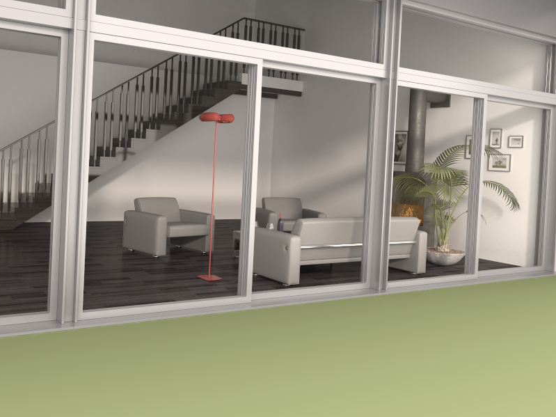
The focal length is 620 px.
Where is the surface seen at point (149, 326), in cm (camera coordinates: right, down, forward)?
(-98, 90, 474)

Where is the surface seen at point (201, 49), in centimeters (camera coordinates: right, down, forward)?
(-64, -134, 510)

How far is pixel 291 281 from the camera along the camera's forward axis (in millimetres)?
6486

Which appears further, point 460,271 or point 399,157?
point 399,157

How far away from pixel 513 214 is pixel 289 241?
13.3ft

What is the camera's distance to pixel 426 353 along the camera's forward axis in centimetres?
447

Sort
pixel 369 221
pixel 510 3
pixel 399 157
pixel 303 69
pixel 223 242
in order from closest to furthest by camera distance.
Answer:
pixel 303 69 → pixel 369 221 → pixel 510 3 → pixel 223 242 → pixel 399 157

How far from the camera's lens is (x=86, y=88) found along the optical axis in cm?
453

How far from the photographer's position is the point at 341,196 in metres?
11.9

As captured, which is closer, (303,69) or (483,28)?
(303,69)

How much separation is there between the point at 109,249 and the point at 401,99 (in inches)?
218

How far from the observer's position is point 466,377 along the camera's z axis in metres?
4.02

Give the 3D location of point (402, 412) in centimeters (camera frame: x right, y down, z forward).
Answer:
(67, 109, 340)

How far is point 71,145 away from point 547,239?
650 cm

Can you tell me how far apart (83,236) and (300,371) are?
1.96 metres

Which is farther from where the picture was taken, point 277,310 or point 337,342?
point 277,310

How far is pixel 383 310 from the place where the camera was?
5.72 meters

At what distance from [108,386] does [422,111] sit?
723cm

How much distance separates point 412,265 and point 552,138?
8.74ft

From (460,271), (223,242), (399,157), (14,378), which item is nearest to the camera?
(14,378)

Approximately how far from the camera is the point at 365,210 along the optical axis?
6556mm

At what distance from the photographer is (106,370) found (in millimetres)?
3752

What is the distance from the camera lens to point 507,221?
8986 mm
